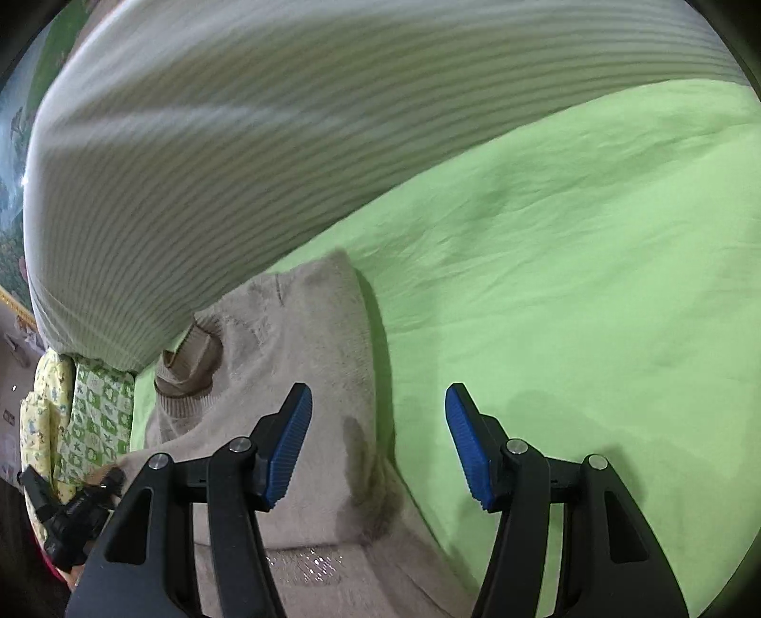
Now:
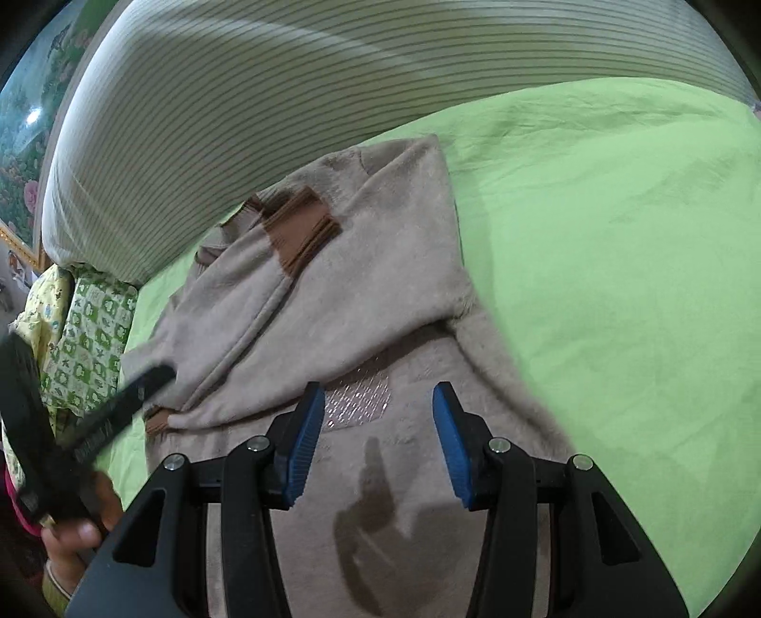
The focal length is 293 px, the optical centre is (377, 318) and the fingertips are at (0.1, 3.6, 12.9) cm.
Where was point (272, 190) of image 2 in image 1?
[207, 313]
